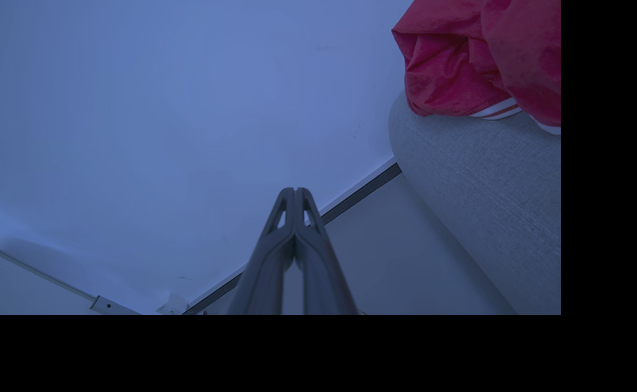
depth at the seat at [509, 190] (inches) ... 7.8
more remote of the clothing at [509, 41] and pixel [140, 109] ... pixel [140, 109]
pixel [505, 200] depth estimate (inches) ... 7.8
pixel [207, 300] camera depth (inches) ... 38.9
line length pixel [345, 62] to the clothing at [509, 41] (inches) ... 18.6
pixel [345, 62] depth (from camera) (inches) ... 24.2
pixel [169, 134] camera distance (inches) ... 27.3
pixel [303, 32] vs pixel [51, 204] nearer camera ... pixel [303, 32]
